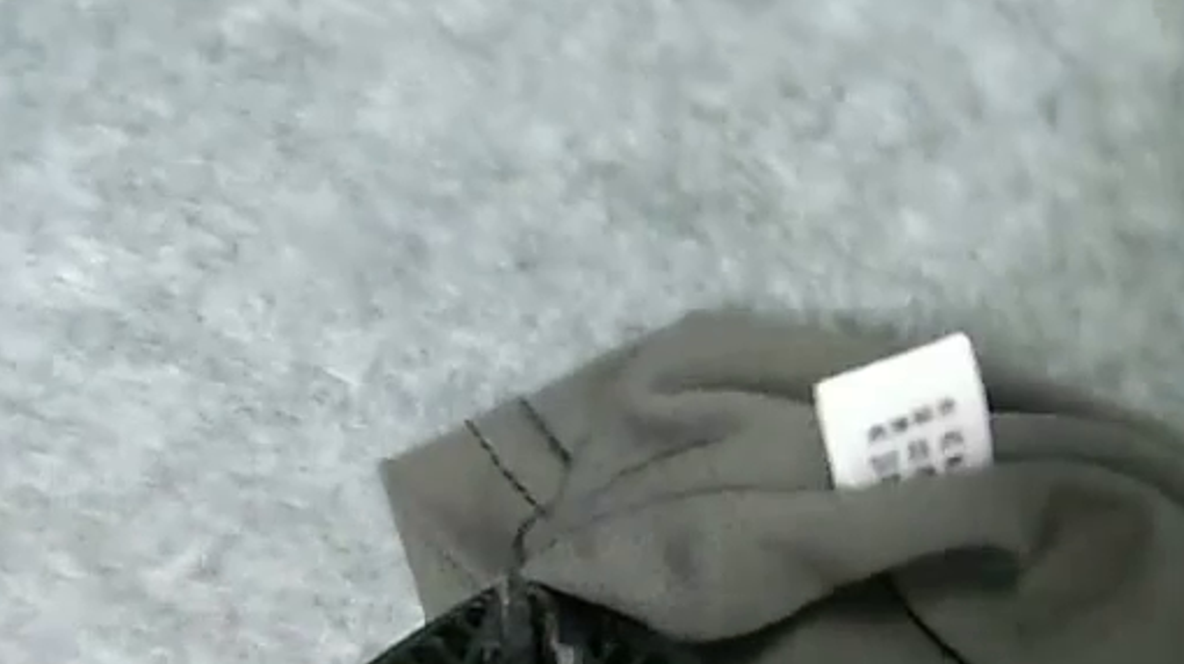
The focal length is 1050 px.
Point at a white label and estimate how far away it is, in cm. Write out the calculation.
Location: (904, 414)
Edges: (823, 435), (985, 395)
Apparent size = √((985 - 823)² + (435 - 395)²) = 167 px
True size ≈ 1.9 cm
Distance = focal length × true size / apparent size = 1050 × 1.9 / 167 = 11.9 cm
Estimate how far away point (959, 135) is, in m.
0.126
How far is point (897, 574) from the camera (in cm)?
12.6
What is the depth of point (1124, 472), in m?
0.124
